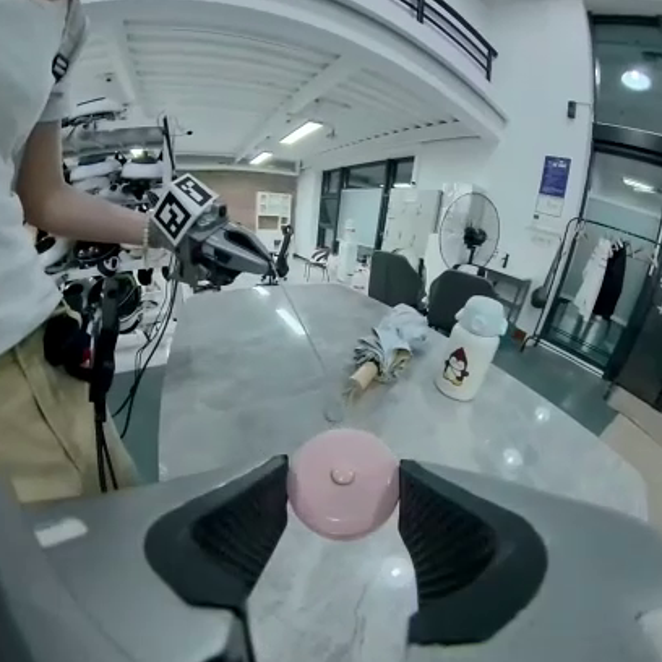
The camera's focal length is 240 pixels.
### More than 0.15m wide: is that true of the bottle at (469, 349)?
no

